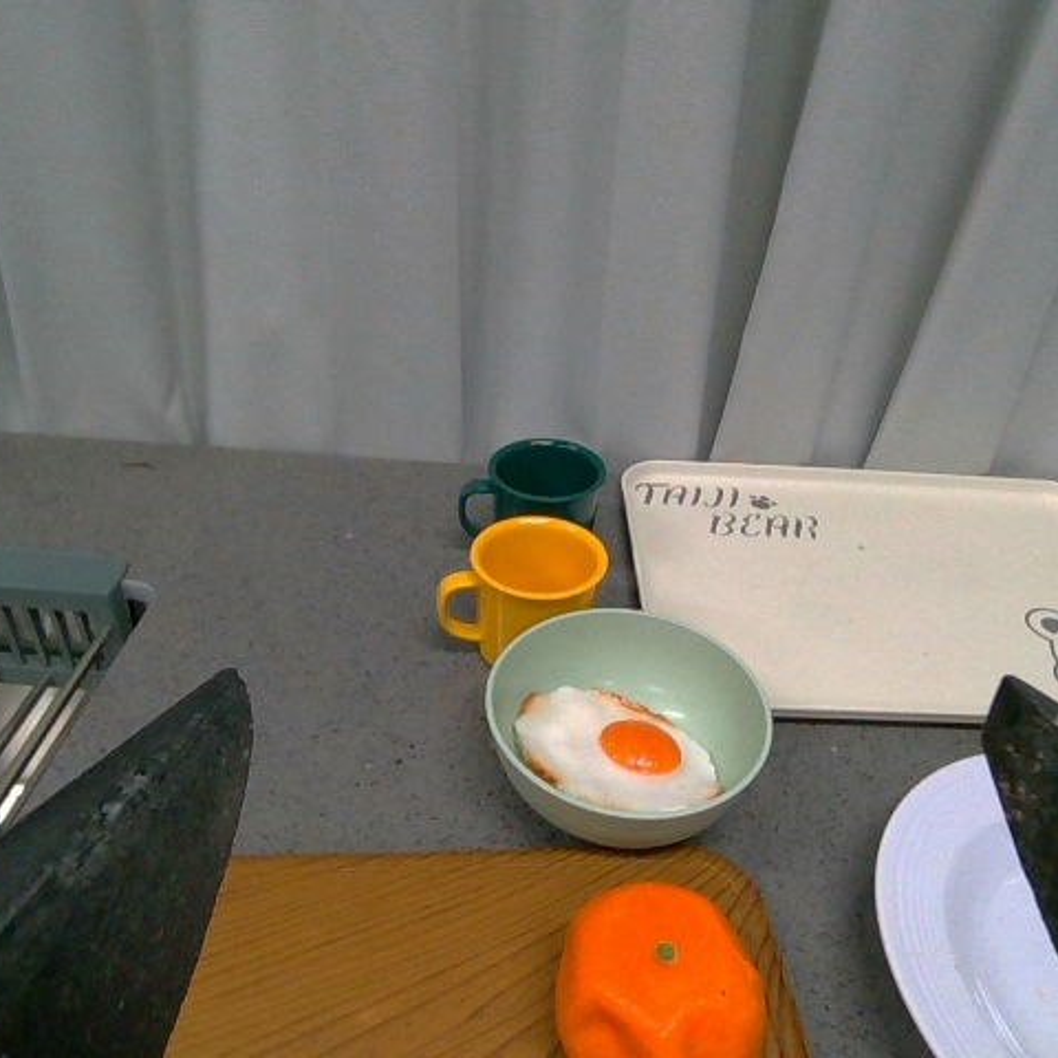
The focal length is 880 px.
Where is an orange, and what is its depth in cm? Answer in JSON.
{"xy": [655, 979], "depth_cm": 28.7}
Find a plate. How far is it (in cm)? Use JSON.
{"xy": [964, 997], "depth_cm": 33.1}
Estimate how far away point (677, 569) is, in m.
0.600
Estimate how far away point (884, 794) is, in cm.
45.3
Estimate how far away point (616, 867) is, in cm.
38.6
